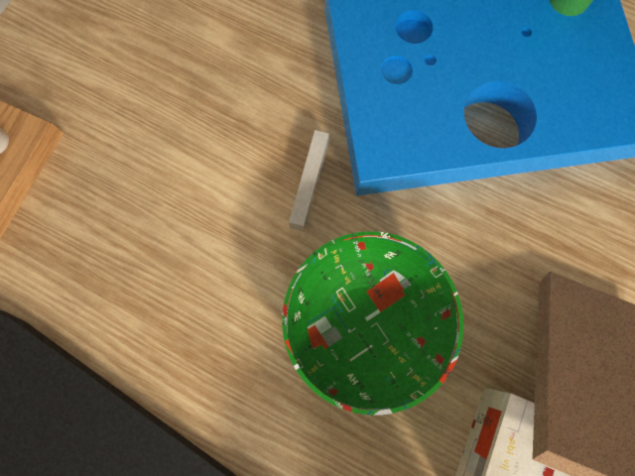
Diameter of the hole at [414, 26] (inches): 1
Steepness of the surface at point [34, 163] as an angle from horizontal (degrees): 90
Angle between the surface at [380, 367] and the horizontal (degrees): 39
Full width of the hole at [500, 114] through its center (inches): 2
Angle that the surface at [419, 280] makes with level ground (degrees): 57
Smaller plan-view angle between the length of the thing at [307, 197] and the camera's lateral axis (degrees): 75
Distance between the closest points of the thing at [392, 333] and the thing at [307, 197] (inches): 1
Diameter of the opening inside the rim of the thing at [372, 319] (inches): 4
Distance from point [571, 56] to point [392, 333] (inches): 9
